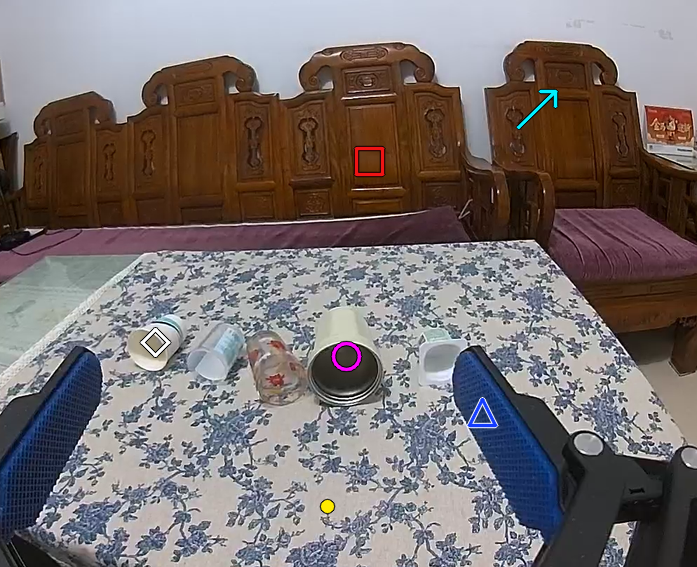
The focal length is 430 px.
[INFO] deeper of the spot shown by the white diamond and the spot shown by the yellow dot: spot shown by the white diamond
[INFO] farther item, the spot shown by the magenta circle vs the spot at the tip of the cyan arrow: spot at the tip of the cyan arrow
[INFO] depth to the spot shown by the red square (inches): 61.8
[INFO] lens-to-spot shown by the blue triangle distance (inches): 4.2
